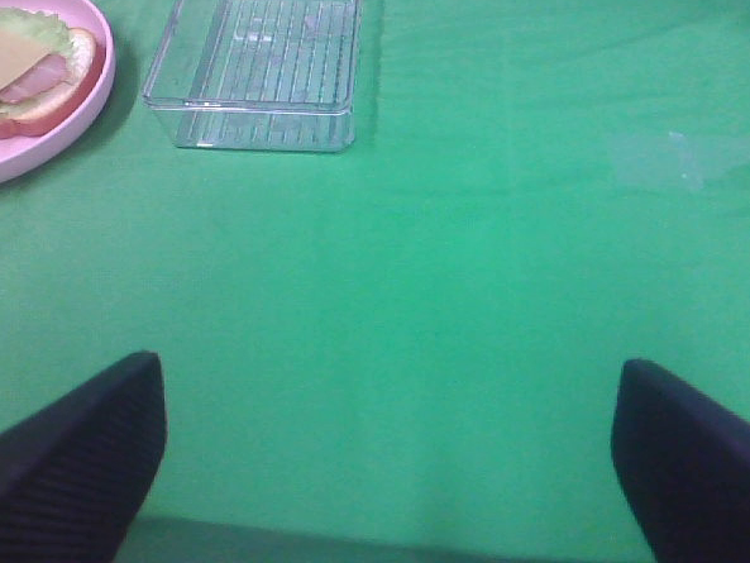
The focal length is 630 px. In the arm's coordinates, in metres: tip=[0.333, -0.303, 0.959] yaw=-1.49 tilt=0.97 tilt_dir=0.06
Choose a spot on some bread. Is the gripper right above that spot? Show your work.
Bread: pixel (33, 117)
Where the gripper would land: (371, 561)
Error right in the image ≈ -0.223 m
Error up in the image ≈ 0.261 m
Image right, in the arm's axes = (cos(yaw), sin(yaw)) = (cos(-1.49), sin(-1.49)) = (0.081, -0.997)
Image up, in the arm's axes = (-sin(yaw), cos(yaw)) = (0.997, 0.081)
Move = error right × image right + error up × image up = -0.223 × (0.081, -0.997) + 0.261 × (0.997, 0.081) = (0.242, 0.243) m
Target = tip + move = (0.333, -0.303) + (0.242, 0.243) = (0.575, -0.060) m
Distance to move = √(0.242² + 0.243²) = 0.343 m
Lined up (within 0.02 m)? 0.343 ≥ 0.02, so no
